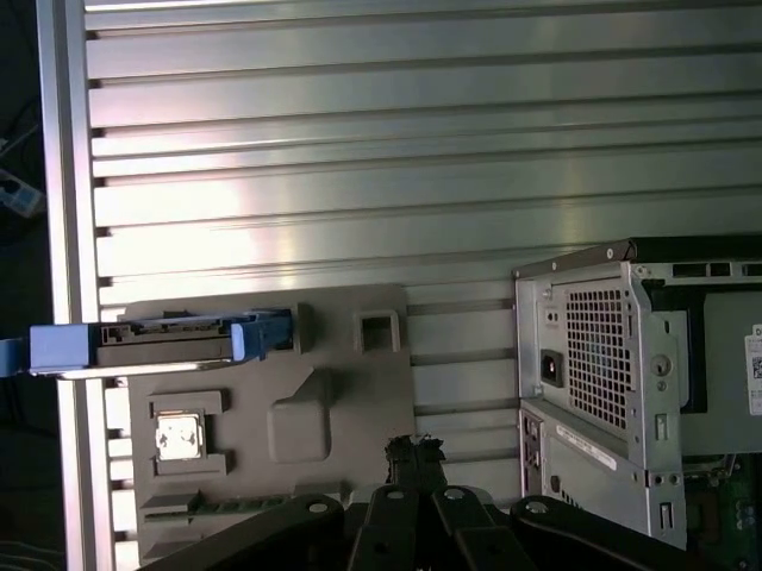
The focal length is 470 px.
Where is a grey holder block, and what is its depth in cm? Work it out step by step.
Pixel: (300, 416)
Edge pixels: (268, 416), (329, 416)
Size in the image = 329 - 268 = 61 px
Real size ≈ 2.9 cm
Distance = focal length × real size / size in the image = 470 × 2.9 / 61 = 22.3 cm
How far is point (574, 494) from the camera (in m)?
0.274
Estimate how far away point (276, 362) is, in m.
0.362
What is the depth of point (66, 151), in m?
0.369
